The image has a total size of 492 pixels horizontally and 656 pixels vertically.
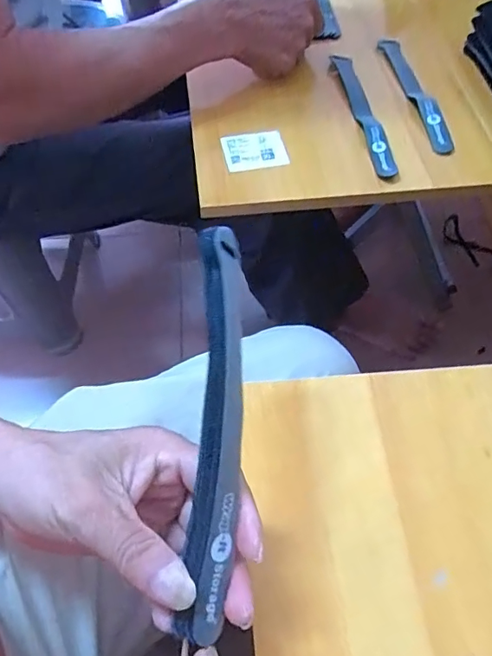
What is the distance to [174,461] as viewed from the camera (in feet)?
0.807

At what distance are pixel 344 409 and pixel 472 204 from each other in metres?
0.871

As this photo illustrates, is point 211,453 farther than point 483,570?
No

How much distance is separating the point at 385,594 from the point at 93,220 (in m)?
0.528

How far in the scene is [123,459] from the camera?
0.799ft

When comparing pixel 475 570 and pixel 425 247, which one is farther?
pixel 425 247

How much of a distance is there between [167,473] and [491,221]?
1030mm

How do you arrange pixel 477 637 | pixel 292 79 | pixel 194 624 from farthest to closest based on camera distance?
1. pixel 292 79
2. pixel 477 637
3. pixel 194 624

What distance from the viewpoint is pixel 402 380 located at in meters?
0.354

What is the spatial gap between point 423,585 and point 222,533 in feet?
0.470

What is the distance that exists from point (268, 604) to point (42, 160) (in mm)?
489

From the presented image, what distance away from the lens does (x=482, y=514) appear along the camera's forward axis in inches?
12.29

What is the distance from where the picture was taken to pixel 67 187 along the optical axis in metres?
0.565

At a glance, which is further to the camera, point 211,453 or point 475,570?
point 475,570

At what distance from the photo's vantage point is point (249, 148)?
1.598 feet

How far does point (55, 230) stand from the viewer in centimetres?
63.6

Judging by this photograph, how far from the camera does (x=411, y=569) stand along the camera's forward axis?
295 millimetres

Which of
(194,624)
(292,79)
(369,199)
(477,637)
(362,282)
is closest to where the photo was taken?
(194,624)

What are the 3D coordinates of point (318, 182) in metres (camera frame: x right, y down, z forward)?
(0.072, -0.145, 0.487)

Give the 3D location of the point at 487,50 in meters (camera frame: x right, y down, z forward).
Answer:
(0.287, -0.331, 0.583)

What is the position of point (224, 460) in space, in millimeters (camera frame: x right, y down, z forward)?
(-10, 63, 232)

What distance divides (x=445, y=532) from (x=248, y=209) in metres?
0.306

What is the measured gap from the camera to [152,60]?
1.551 feet
